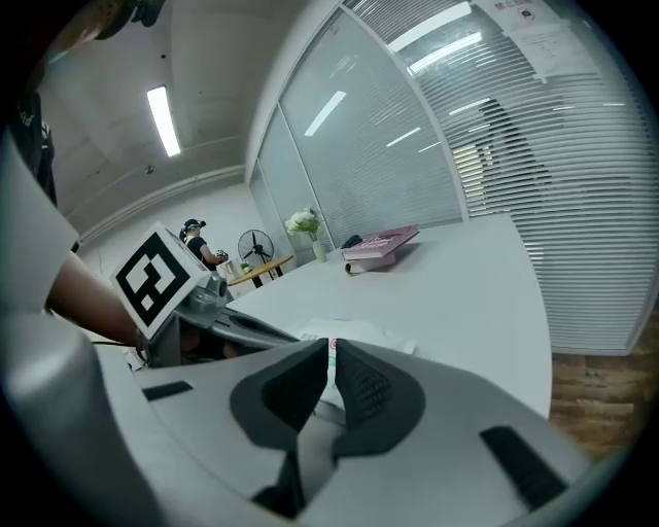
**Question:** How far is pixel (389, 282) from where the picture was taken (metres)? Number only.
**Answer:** 0.354

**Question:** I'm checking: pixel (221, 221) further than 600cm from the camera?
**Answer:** No.

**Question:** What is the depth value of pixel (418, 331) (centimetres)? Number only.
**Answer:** 18.6

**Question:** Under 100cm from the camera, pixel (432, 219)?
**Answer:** Yes.

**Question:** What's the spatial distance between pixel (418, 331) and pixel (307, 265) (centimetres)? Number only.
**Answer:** 82.8

